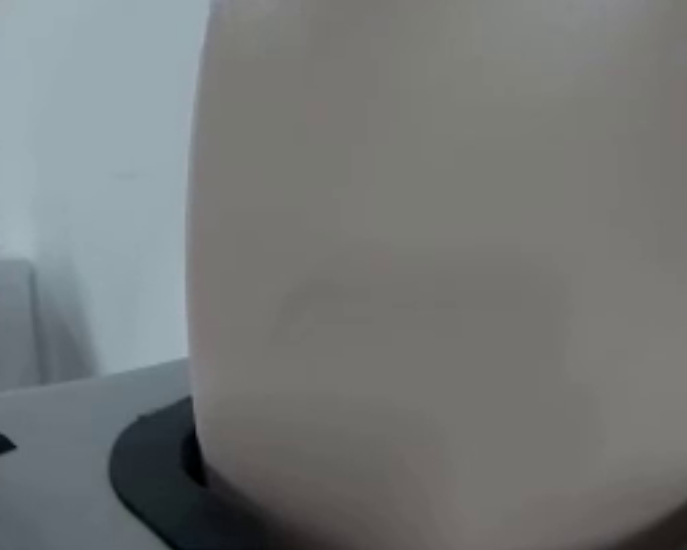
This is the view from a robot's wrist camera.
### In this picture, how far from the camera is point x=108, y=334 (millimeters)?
Roughly 861 millimeters.

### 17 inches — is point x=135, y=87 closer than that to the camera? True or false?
False

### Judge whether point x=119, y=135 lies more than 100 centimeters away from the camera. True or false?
False

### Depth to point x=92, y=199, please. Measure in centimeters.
82.8 centimeters from the camera.

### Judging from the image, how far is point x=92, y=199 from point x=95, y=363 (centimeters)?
Looks like 36.2 centimeters.

